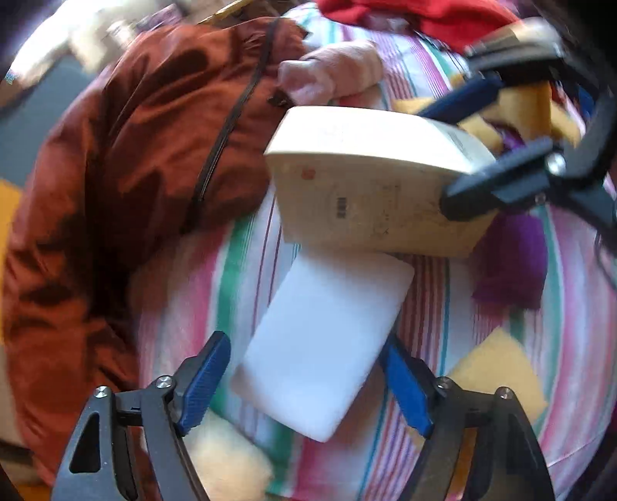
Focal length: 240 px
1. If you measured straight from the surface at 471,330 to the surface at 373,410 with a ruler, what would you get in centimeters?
7.3 centimetres.
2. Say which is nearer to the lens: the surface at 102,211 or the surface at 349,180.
The surface at 349,180.
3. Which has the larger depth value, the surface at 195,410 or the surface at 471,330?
The surface at 471,330.
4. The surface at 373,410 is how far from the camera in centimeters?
11.1 centimetres.
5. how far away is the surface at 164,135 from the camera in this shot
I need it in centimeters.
10.9 centimetres.
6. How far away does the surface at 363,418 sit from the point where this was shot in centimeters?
11.1 centimetres.
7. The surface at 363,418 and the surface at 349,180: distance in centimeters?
12.1 centimetres.
